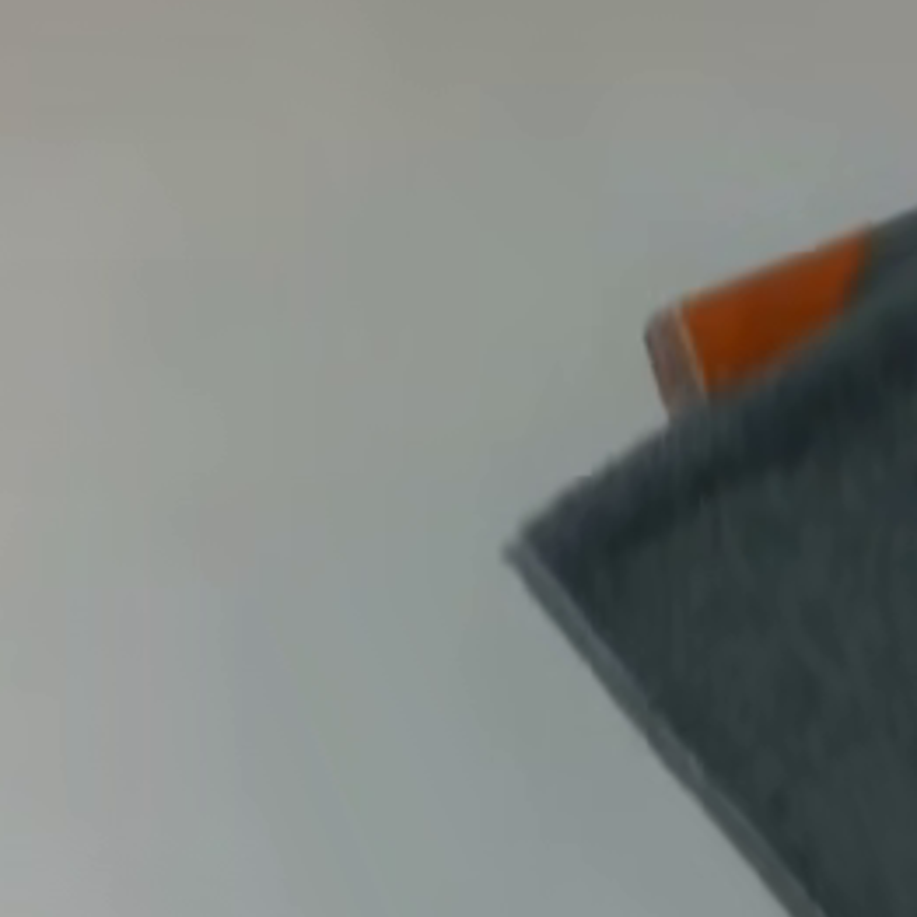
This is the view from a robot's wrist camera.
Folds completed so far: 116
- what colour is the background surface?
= Plain light grey
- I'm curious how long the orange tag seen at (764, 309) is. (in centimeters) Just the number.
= 4.0
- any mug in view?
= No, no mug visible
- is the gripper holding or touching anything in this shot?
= No gripper fingers are visible, so I can't see it holding or touching anything.
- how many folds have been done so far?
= 116 folds have been completed so far.
